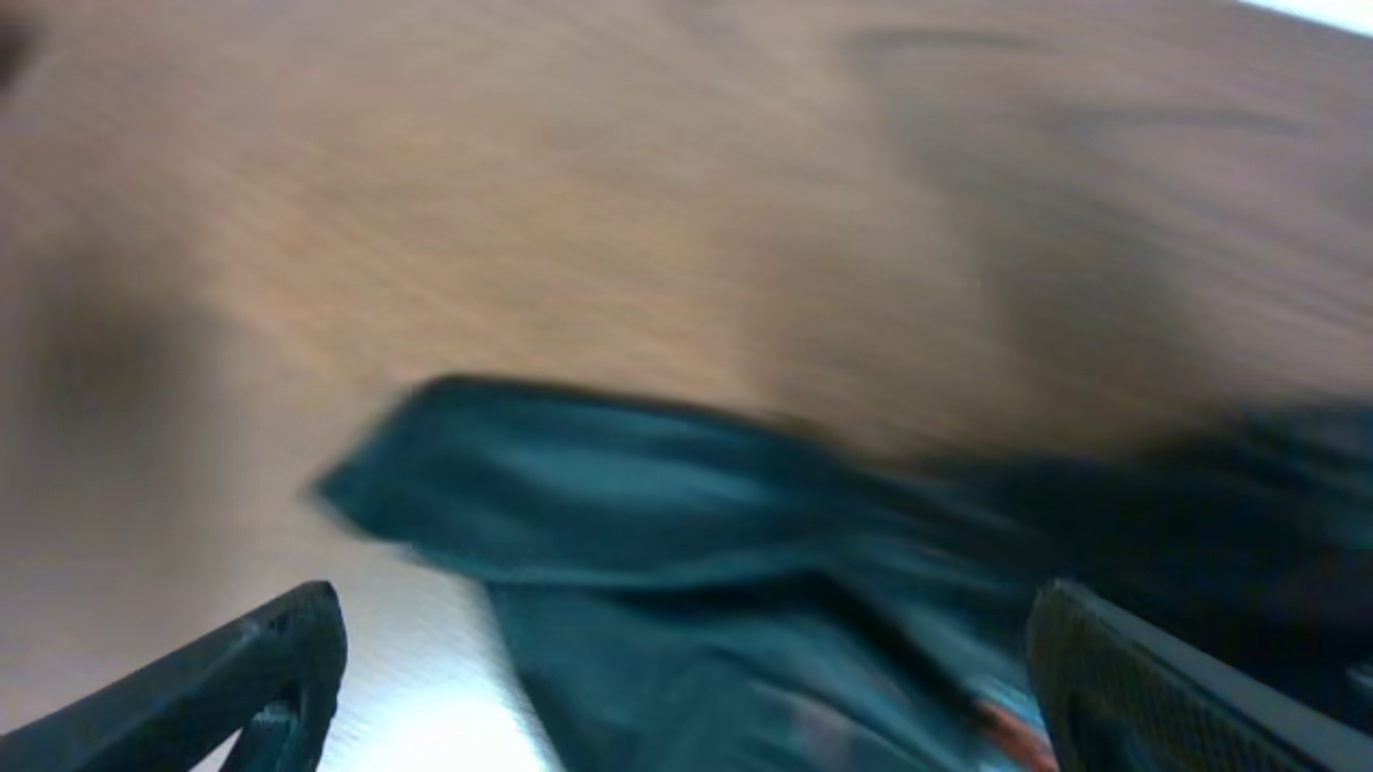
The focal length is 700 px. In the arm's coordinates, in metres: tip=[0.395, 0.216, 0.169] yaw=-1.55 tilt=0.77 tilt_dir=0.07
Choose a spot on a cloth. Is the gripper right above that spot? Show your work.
Cloth: pixel (760, 597)
Going straight down, the gripper lands at: (705, 632)
Offset right in the picture ≈ 0.021 m
Offset up in the picture ≈ 0.013 m
Picture right, in the arm's axes = (cos(yaw), sin(yaw)) = (cos(-1.55), sin(-1.55)) = (0.021, -1.000)
Picture up, in the arm's axes = (-sin(yaw), cos(yaw)) = (1.000, 0.021)
Move = offset right × picture right + offset up × picture up = 0.021 × (0.021, -1.000) + 0.013 × (1.000, 0.021) = (0.013, -0.021) m
Target = tip + move = (0.395, 0.216) + (0.013, -0.021) = (0.408, 0.195) m
Distance to move = √(0.013² + (-0.021)²) = 0.025 m
Lined up (within 0.02 m)? 0.025 ≥ 0.02, so no
